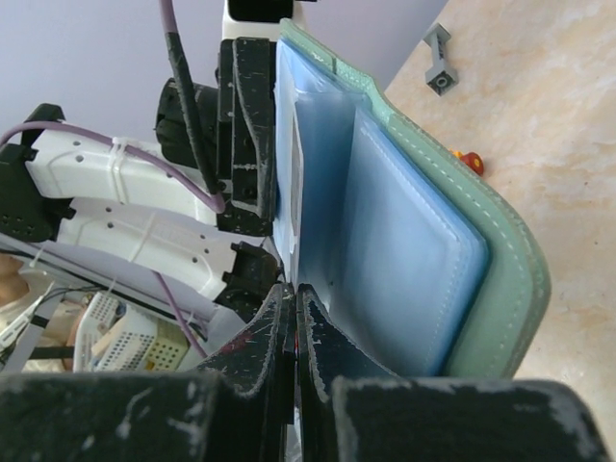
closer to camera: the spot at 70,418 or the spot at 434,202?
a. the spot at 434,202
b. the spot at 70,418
b
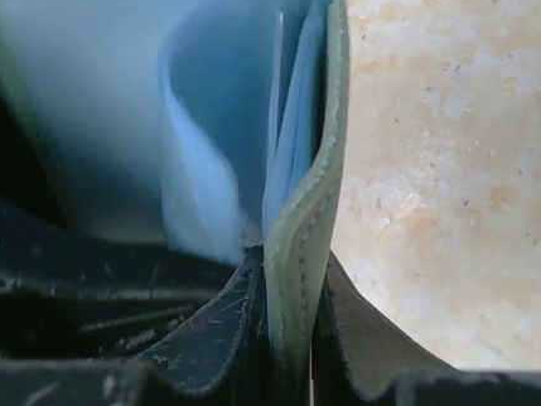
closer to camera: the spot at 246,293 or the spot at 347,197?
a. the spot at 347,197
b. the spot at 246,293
b
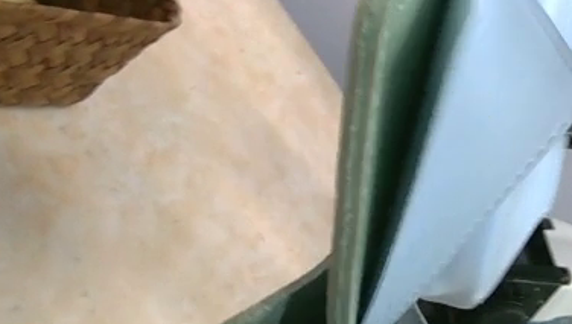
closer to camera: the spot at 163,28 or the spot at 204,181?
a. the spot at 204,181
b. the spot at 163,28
b
